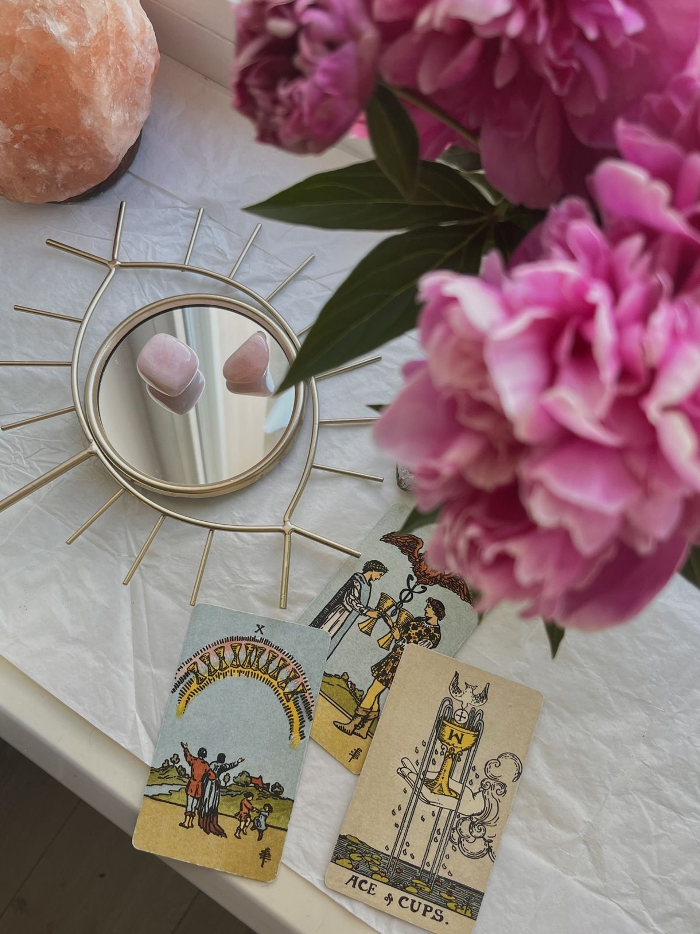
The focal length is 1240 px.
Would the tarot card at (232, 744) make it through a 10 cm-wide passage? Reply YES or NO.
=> YES.
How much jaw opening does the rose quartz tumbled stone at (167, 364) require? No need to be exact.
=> 3 cm.
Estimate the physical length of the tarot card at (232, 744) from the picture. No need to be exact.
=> 12 cm.
